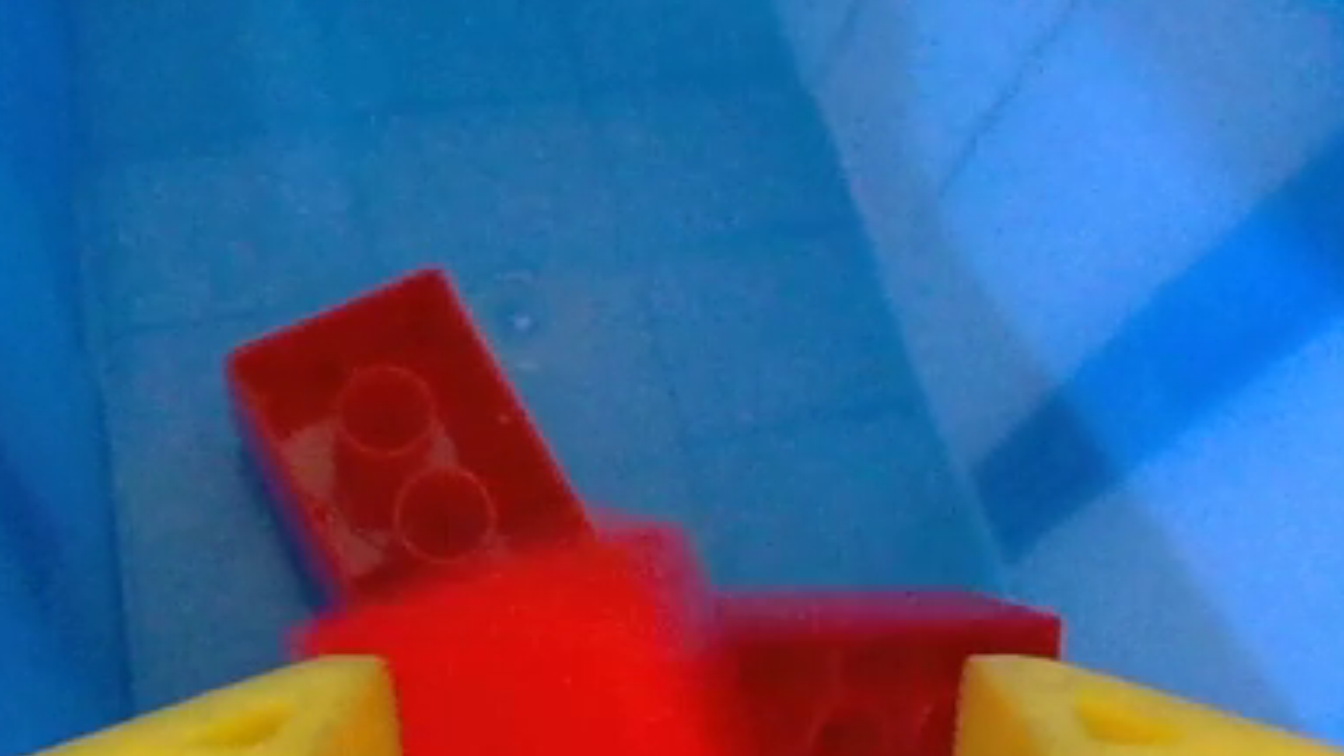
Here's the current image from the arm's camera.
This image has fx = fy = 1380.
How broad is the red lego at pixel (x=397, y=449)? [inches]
1.4 in.

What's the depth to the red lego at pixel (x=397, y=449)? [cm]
17.2 cm.

